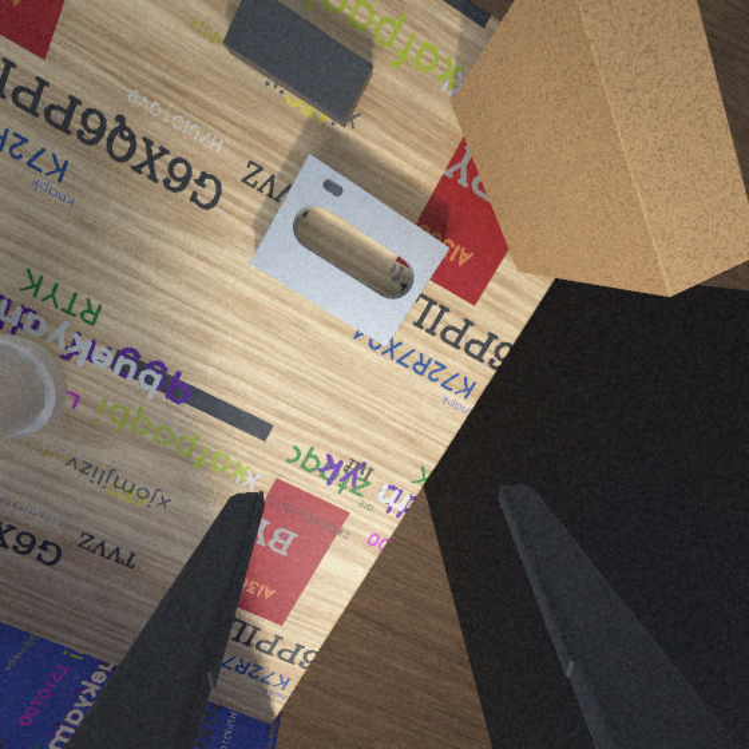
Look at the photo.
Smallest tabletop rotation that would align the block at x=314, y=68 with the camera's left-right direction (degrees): 30 deg
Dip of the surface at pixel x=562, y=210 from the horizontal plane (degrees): 90 deg
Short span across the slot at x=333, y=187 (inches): 0.3 inches
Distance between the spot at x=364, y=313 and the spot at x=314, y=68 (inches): 7.2 inches
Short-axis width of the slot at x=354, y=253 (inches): 1.4 inches
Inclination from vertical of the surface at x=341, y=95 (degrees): 90 deg
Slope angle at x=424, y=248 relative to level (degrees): 0 deg
